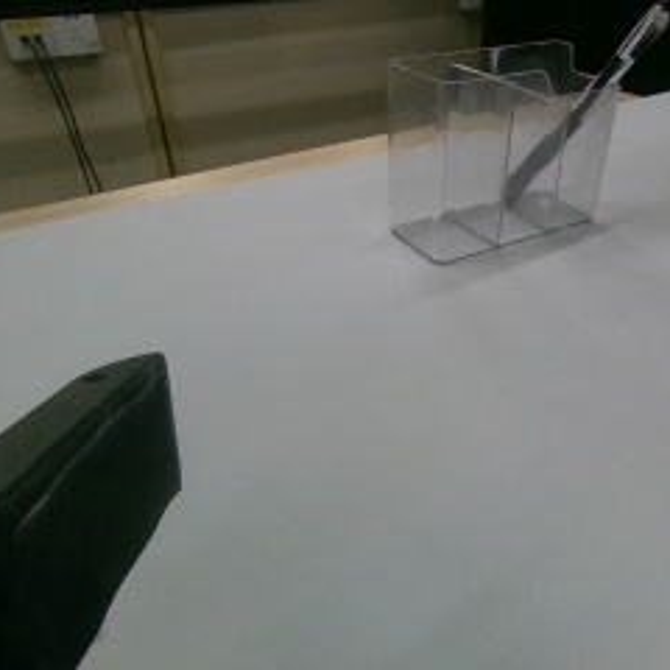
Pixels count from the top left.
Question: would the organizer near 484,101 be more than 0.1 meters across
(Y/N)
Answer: Y

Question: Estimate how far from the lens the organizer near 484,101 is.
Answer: 11.8 inches

